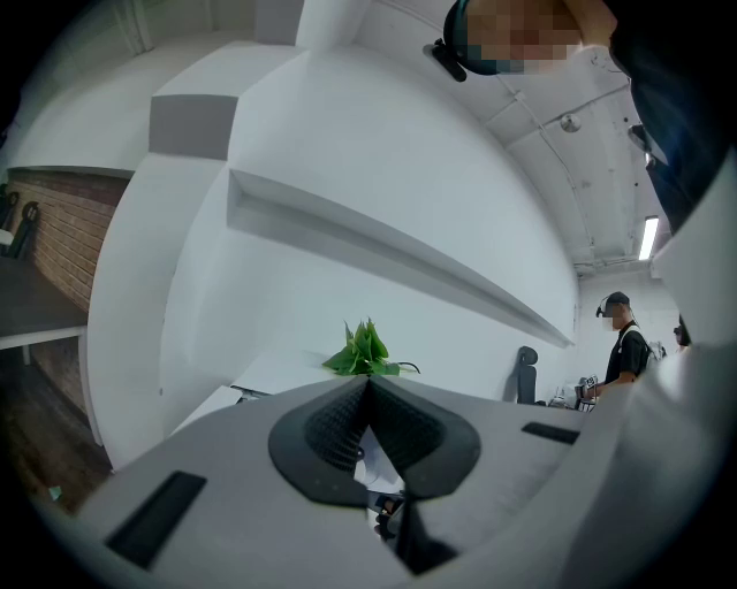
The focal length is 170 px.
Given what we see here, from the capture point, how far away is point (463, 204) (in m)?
0.768

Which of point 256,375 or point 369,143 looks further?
point 369,143

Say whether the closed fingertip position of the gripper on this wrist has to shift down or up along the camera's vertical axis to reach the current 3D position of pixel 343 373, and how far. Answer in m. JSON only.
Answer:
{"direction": "down", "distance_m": 0.106}

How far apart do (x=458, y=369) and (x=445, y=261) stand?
0.656 meters

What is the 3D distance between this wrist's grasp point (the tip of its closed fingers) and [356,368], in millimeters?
226

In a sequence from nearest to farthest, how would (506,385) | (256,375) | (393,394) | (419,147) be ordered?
(393,394) < (256,375) < (419,147) < (506,385)

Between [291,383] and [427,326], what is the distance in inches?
29.13

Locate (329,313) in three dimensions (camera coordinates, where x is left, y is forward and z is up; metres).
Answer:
(0.152, 0.672, -0.087)

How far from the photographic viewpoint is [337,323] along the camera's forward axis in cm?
68.1

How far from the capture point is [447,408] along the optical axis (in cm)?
6.5

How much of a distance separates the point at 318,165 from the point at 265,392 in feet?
2.157

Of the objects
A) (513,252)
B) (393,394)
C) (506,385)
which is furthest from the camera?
(506,385)

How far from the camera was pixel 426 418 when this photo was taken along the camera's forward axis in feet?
0.203

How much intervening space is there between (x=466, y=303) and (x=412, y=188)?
718mm

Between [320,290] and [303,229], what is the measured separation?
0.837 feet

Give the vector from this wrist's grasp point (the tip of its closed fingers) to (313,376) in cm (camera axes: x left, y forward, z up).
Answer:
(10.6, 17.4, -9.9)

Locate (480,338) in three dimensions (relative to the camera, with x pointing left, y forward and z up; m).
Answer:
(-0.735, 1.004, -0.311)

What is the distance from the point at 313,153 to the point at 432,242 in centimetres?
56.2

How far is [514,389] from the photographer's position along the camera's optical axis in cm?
120.2

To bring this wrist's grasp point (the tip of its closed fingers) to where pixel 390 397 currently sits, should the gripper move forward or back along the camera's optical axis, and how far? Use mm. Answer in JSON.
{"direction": "back", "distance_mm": 26}

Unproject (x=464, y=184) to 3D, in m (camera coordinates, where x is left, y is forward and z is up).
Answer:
(-0.526, 0.793, 0.587)

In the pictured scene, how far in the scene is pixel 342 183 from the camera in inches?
21.32

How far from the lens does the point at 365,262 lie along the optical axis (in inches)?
29.03

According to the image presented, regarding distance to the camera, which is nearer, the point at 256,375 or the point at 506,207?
the point at 256,375

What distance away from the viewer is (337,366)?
33.7 cm

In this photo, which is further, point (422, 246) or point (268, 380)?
point (422, 246)

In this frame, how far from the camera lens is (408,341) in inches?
31.40
